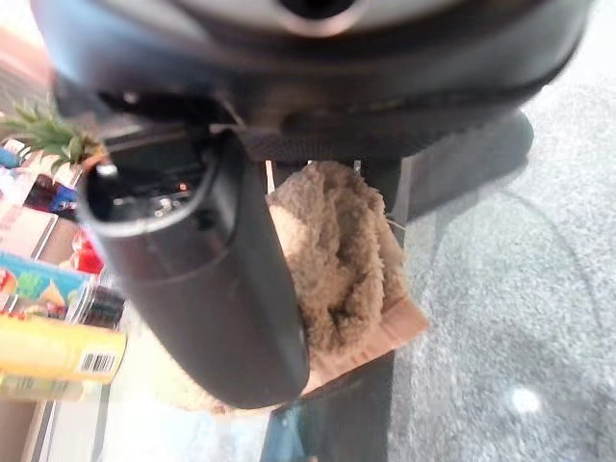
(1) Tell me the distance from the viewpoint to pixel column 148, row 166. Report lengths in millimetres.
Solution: around 64 millimetres
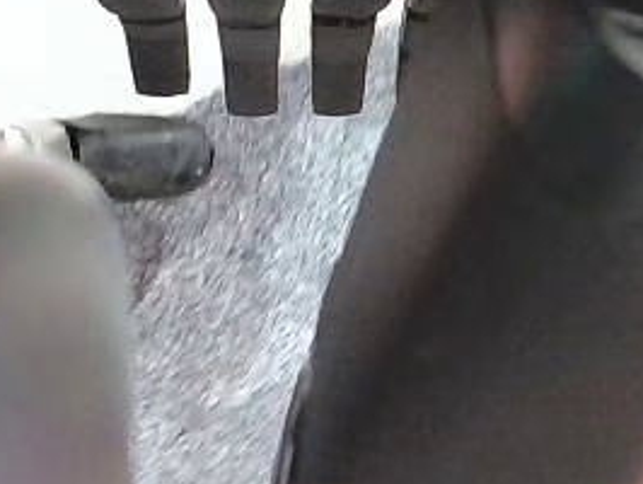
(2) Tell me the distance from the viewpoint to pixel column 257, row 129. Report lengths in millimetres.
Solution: around 572 millimetres
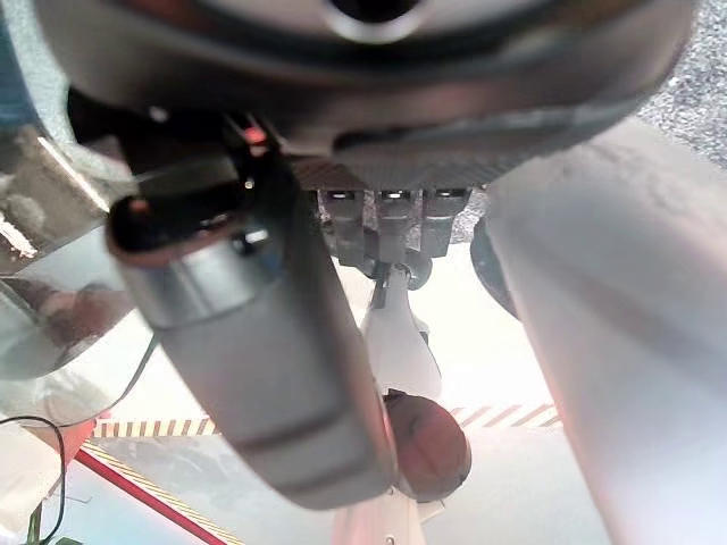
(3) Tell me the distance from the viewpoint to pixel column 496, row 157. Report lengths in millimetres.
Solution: around 62 millimetres
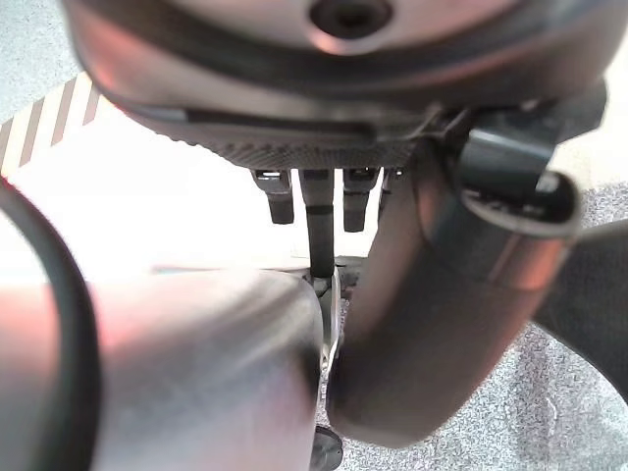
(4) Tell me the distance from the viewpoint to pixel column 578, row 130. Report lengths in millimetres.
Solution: around 54 millimetres
